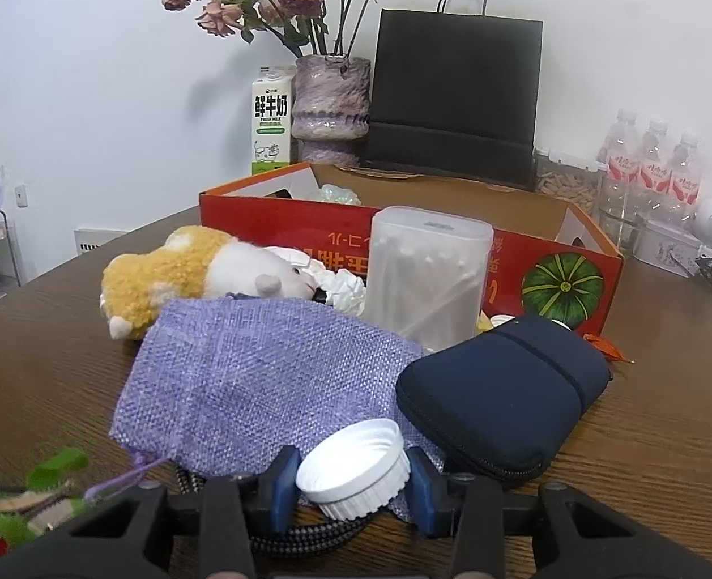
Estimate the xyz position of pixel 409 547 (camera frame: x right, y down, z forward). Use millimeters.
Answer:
(20, 92, 131)

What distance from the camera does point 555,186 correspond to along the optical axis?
57.1cm

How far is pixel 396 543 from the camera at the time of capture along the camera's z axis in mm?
133

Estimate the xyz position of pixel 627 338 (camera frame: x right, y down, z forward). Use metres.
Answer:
(0.225, 0.031, 0.295)

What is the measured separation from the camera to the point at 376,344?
191mm

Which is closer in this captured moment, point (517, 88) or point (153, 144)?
point (517, 88)

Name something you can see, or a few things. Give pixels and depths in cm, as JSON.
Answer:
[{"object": "white cap", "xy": [354, 475], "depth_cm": 11.1}, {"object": "red box", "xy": [295, 223], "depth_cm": 31.1}]

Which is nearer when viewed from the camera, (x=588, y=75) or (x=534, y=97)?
(x=534, y=97)

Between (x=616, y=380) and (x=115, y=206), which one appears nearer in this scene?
(x=616, y=380)

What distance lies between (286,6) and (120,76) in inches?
25.62

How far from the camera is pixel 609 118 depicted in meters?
0.586

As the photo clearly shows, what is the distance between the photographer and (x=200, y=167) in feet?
2.973

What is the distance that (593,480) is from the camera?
161 millimetres

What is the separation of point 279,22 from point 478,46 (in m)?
0.347

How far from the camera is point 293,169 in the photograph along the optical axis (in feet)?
1.596

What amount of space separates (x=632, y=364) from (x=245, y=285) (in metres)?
0.273

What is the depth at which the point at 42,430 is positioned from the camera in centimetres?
17.0

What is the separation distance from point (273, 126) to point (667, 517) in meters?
0.754
